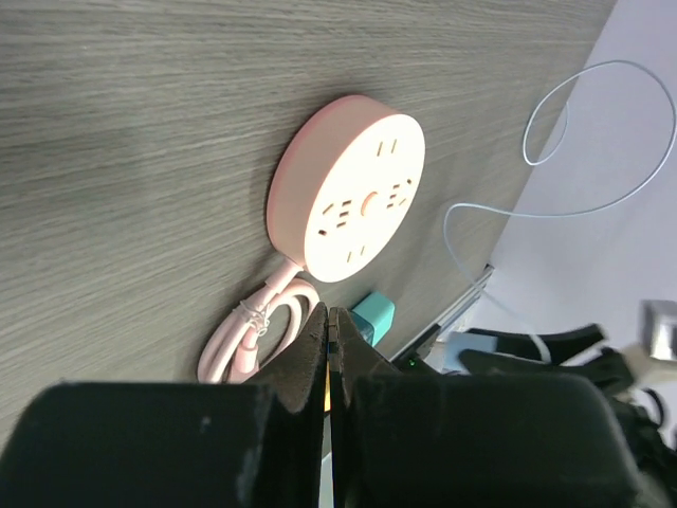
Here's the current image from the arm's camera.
Question: How far back from the lens is pixel (278,468)?
Answer: 43 mm.

Question: How far would I have to move to get from pixel (479,116) to pixel (40,318) in a straight line?
Answer: 343 mm.

Question: What's the depth to pixel (479,116)?
Answer: 359 mm.

Question: Say how much deeper pixel (207,301) sits than pixel (40,318).
Answer: 65 mm.

